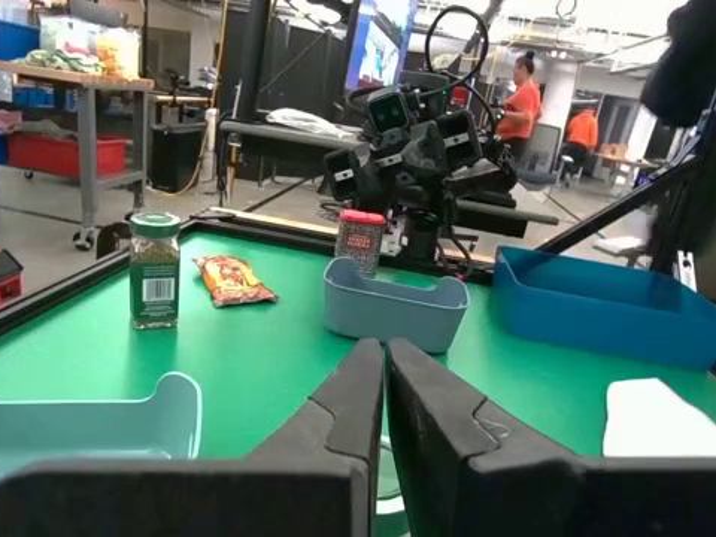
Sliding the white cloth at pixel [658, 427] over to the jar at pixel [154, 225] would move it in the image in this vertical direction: up.
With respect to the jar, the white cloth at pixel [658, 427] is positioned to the right in the frame.
